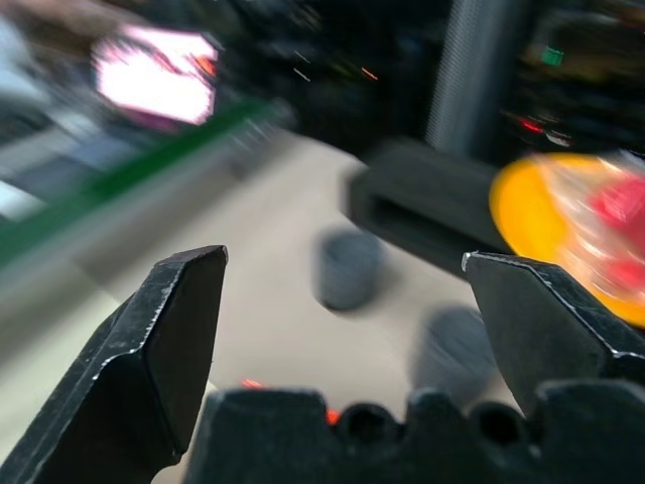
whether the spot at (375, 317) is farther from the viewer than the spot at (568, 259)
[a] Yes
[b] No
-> a
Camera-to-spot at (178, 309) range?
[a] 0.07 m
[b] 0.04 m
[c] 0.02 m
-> a
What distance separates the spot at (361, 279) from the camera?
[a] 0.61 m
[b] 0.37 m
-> b
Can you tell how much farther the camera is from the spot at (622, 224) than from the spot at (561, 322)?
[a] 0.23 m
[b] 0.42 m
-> a
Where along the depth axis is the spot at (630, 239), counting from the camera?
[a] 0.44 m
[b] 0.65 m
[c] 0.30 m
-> c
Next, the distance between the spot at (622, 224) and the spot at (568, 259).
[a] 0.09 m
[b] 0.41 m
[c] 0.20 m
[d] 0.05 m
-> d
